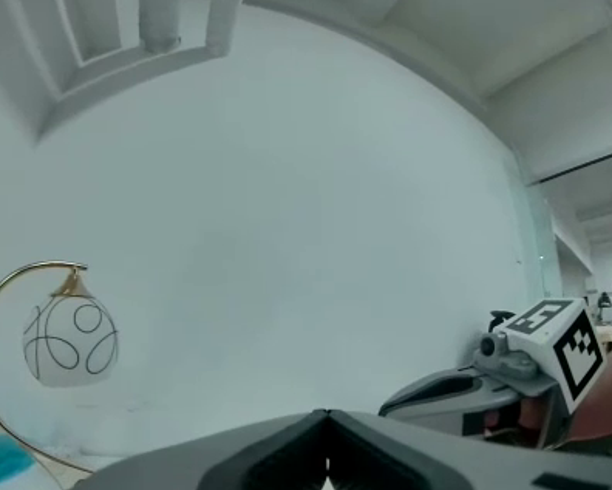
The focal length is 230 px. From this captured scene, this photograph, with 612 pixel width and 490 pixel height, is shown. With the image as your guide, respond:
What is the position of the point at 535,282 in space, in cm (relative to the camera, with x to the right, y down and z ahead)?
(162.7, 18.3, 121.6)

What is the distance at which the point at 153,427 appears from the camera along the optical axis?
0.383 metres

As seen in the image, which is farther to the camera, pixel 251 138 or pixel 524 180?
pixel 524 180

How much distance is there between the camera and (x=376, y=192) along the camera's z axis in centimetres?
80.2

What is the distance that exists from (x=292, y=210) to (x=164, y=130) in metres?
0.436

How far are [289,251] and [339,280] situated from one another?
164 millimetres

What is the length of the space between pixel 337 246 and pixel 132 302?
0.554m

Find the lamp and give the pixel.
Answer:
[67,340]

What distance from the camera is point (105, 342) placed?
410 millimetres

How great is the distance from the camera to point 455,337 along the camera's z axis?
771 mm

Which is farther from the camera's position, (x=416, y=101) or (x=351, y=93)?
(x=416, y=101)

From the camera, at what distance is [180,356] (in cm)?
46.0

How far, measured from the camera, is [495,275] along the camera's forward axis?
991mm

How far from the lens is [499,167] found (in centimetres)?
136.4

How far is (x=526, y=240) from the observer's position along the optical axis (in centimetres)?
127.5

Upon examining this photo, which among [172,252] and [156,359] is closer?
[156,359]

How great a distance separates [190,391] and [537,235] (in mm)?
2249

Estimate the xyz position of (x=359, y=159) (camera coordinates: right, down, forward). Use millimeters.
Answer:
(184, -306, 816)
